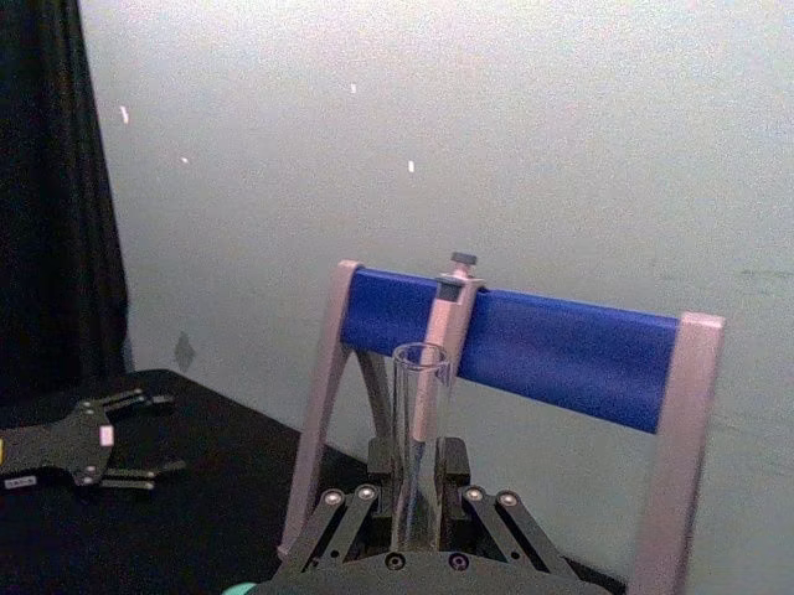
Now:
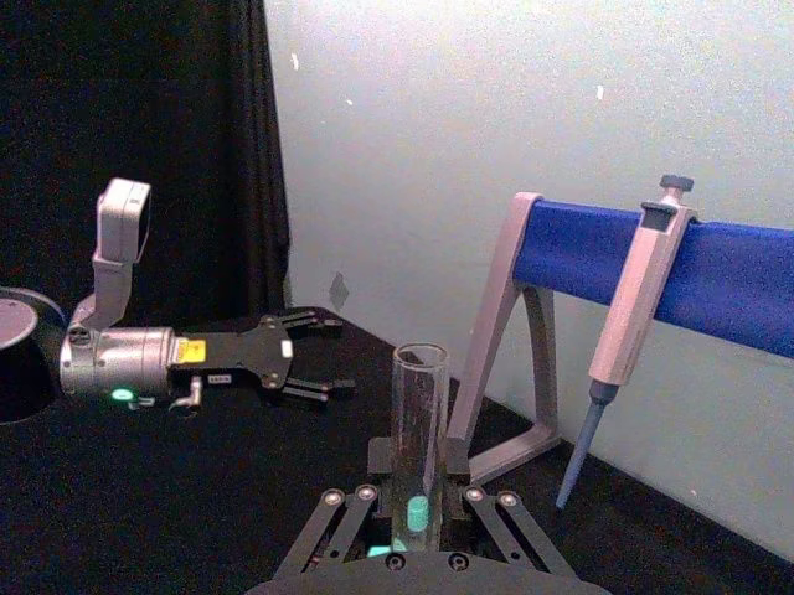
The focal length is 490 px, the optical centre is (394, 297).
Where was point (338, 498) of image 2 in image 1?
on the gripper
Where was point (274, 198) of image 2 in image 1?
[107, 257]
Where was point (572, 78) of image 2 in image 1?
[388, 151]
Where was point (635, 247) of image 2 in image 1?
[434, 316]
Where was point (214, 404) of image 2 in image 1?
[19, 506]
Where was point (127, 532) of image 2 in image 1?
out of view
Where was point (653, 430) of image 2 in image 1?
[483, 472]
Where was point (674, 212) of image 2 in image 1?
[462, 285]
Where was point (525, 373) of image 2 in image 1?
[370, 427]
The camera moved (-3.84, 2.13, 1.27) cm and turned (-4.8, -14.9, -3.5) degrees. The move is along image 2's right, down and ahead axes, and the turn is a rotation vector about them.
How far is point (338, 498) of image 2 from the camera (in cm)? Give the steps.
In image 1: it moves with the camera, so can't triangulate
Estimated depth ~ 13.3 cm
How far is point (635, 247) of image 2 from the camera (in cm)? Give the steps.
In image 1: (434, 316)
Lens distortion: small
Corrected for the turn = (434, 316) rotated by (4.8, 14.9, 3.5) degrees = (568, 281)
Shift in x = 568 - 635 = -67 px
Pixels from centre = 568 - 394 = 174 px
Depth = (focal length * move right - pixels from centre * move ahead) / shift = (490 * (-3.84) - 174 * 1.27) / (-67) = (-1881.6 - 220.98) / (-67) = -2102.58 / (-67) = 31.4 cm
